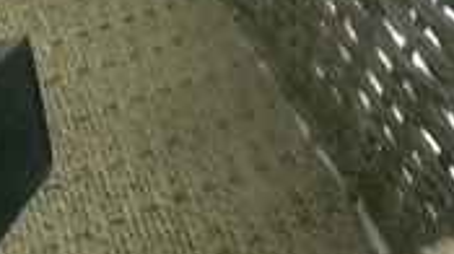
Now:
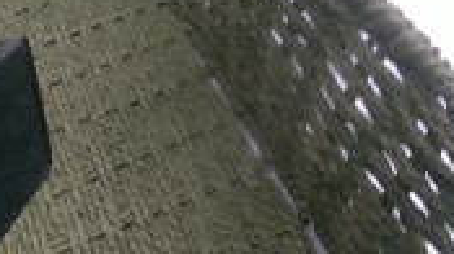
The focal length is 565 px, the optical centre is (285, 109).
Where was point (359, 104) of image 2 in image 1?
[416, 59]
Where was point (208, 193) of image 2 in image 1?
[258, 168]
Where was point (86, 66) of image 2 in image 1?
[139, 47]
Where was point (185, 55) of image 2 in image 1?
[234, 39]
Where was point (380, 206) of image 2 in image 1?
[437, 164]
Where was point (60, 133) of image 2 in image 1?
[114, 110]
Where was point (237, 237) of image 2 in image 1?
[287, 211]
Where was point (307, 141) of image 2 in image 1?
[360, 108]
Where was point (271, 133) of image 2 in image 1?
[321, 108]
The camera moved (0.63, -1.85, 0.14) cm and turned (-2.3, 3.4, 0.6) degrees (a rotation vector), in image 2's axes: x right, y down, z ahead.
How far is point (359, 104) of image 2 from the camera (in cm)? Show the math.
Same point in image 1: (416, 59)
Lens distortion: small
Without the rotation = (416, 59) rotated by (2.3, -3.4, -0.6) degrees = (381, 36)
Parallax in y = 36 - 104 = -68 px
Pixels from centre = 36 - 109 = -73 px
Depth = (focal length · move down - pixels from centre · move ahead) / parallax = (565 · (-1.85) - (-73) · 0.14) / (-68) = (-1045.25 - (-10.22)) / (-68) = -1035.03 / (-68) = 15.2 cm
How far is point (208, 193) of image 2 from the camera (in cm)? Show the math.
Same point in image 1: (258, 168)
Lens distortion: small
Without the rotation = (258, 168) rotated by (2.3, -3.4, -0.6) degrees = (225, 146)
Parallax in y = 146 - 193 = -47 px
Pixels from centre = 146 - 109 = 37 px
Depth = (focal length · move down - pixels from centre · move ahead) / parallax = (565 · (-1.85) - 37 · 0.14) / (-47) = (-1045.25 - 5.18) / (-47) = -1050.43 / (-47) = 22.3 cm
